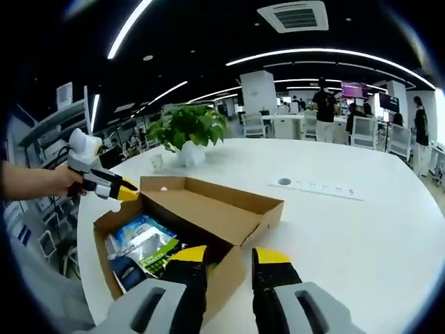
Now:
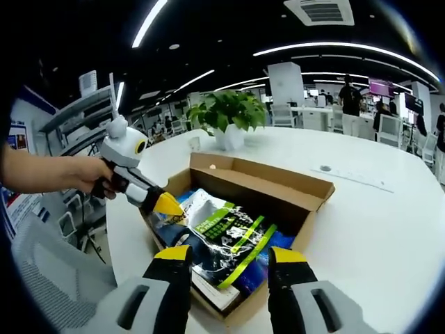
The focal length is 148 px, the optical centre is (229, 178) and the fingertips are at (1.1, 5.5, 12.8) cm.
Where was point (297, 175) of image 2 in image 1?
[246, 194]
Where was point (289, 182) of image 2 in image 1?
[238, 202]
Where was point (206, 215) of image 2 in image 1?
[151, 248]
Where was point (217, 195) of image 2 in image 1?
[165, 222]
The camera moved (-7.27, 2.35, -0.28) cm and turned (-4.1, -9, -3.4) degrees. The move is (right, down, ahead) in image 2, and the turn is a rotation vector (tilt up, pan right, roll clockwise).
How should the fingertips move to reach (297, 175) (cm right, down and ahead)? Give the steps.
In image 1: (246, 194)
Lens distortion: too large to triangulate
Depth ≈ 31.0 cm
Right of the camera ≈ 15.6 cm
Down from the camera ≈ -0.7 cm
Offset = (right, down, depth) - fingertips = (15.6, -0.7, 31.0) - (1.1, 5.5, 12.8) = (14.5, -6.2, 18.2) cm
Between the fingers? no
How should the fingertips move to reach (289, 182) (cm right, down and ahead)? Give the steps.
In image 1: (238, 202)
Lens distortion: too large to triangulate
Depth ≈ 32.6 cm
Right of the camera ≈ 14.1 cm
Down from the camera ≈ 0.9 cm
Offset = (right, down, depth) - fingertips = (14.1, 0.9, 32.6) - (1.1, 5.5, 12.8) = (13.0, -4.6, 19.8) cm
Between the fingers? no
